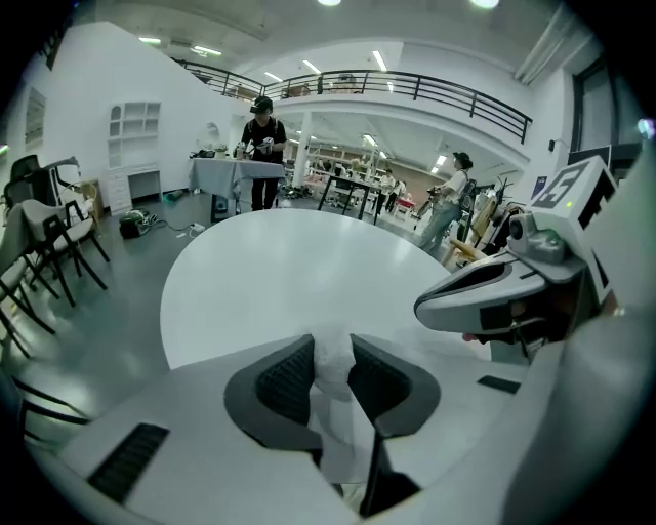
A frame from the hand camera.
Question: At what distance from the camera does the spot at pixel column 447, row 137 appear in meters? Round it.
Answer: 2.6 m

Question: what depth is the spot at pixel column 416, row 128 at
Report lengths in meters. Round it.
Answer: 2.9 m

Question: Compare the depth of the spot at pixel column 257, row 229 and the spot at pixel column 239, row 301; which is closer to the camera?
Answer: the spot at pixel column 239, row 301

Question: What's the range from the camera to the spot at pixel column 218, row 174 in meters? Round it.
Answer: 1.2 m

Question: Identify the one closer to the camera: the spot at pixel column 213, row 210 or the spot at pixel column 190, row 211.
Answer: the spot at pixel column 213, row 210

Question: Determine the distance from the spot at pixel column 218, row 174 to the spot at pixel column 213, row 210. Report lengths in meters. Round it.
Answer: 0.6 m

